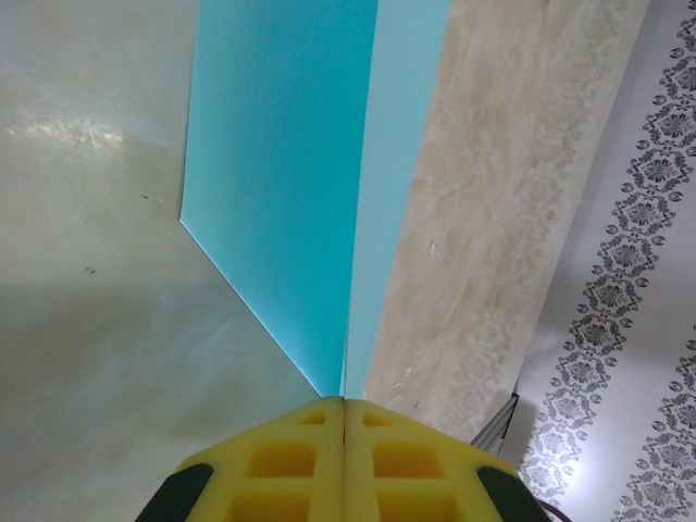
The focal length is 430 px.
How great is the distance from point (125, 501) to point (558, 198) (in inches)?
17.62

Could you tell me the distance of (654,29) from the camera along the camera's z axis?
561 millimetres

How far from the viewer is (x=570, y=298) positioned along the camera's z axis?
0.624 m

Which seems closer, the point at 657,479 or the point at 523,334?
the point at 523,334

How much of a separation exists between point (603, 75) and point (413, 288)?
37.9 cm

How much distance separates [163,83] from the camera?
0.269 feet

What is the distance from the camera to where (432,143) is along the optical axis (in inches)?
6.98

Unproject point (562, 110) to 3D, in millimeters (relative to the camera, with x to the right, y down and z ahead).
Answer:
(177, -123, 338)

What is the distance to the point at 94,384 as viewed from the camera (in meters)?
0.090

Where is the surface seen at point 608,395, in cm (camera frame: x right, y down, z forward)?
(38.0, 18.5, 60.0)

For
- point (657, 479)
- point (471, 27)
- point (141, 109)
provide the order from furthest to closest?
point (657, 479), point (471, 27), point (141, 109)

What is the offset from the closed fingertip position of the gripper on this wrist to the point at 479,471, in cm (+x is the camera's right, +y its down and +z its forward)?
(2.0, -0.4, -3.1)

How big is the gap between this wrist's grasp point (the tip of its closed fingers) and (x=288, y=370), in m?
0.055

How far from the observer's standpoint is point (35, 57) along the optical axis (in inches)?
2.56

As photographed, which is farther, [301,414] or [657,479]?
[657,479]

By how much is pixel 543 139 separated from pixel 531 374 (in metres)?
0.453

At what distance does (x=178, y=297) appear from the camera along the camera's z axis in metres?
0.100

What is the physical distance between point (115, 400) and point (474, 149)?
0.191 metres

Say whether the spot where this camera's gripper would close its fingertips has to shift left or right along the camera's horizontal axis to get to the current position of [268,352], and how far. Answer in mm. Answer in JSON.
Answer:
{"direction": "left", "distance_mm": 24}

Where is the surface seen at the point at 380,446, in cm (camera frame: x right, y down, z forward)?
(0.7, 3.0, 7.1)

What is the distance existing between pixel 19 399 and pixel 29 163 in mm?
44

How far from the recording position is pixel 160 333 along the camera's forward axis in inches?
3.91

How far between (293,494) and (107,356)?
0.181 feet

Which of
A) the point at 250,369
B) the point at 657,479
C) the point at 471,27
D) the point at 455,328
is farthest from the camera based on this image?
the point at 657,479

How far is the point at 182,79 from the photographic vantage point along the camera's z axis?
0.085 metres

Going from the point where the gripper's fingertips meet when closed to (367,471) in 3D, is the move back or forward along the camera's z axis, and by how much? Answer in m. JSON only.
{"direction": "back", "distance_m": 0.031}

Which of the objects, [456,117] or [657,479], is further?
[657,479]
